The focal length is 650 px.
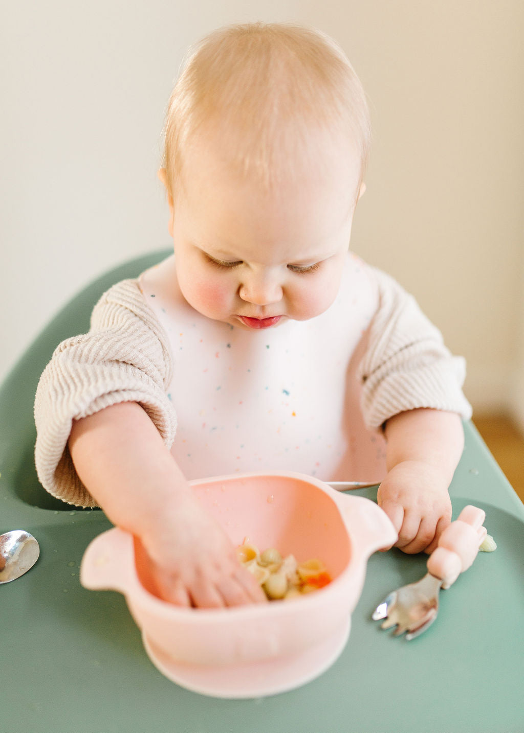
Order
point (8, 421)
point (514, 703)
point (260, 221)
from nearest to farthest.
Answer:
point (514, 703) < point (260, 221) < point (8, 421)

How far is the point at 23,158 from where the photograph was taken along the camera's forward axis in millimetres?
1123

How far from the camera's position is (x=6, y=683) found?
0.43m

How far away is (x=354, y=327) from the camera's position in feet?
2.48

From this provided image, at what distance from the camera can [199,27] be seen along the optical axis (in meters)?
1.08

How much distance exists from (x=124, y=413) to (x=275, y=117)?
0.26 metres

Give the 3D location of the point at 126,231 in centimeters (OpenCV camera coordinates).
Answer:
(-26, -25, 123)

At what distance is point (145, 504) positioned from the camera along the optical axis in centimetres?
45

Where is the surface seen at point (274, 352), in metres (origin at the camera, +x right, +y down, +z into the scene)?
(0.01, -0.02, 0.73)

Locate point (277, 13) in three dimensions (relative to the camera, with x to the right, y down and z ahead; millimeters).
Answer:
(26, -588, 1083)

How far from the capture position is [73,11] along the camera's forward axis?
1055 millimetres

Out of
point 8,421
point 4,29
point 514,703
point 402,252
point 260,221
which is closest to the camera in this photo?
point 514,703

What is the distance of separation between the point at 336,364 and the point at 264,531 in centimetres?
28

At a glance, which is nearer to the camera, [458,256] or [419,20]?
[419,20]

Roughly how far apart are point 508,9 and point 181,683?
45.4 inches

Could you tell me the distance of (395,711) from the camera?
1.32 ft

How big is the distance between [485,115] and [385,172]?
20 centimetres

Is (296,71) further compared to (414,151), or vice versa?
(414,151)

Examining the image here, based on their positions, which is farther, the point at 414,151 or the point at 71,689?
the point at 414,151

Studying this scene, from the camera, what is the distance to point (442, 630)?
456 millimetres

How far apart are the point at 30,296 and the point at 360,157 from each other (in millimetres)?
845

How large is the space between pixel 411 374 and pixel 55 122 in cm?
79

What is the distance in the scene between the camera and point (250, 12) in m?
1.08
